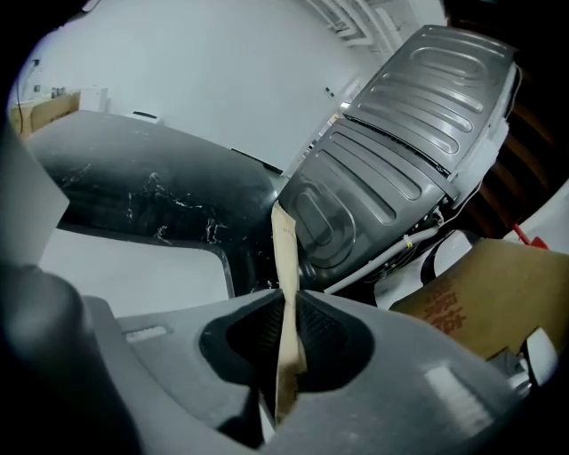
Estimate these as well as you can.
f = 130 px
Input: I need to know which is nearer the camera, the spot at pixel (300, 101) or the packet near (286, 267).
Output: packet near (286, 267)
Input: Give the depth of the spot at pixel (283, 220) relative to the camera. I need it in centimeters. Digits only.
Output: 13.6
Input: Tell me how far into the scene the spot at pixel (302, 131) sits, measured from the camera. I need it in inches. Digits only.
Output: 71.6
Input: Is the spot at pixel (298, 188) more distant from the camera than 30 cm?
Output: yes
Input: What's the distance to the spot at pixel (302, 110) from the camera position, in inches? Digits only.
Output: 61.5
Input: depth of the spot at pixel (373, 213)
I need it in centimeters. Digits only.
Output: 35.3
